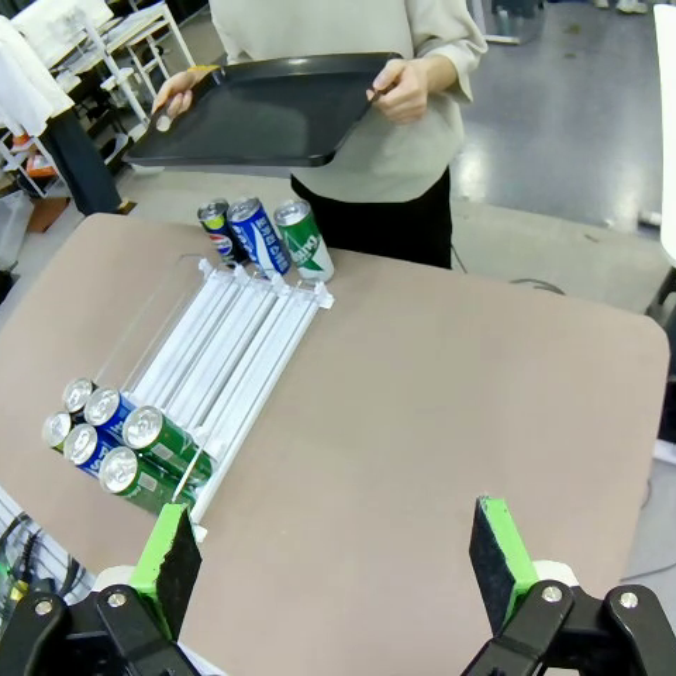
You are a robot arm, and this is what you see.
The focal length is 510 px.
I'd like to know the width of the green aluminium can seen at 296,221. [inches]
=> 1.9 in
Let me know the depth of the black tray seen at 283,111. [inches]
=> 24.0 in
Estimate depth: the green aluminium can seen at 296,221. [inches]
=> 25.7 in
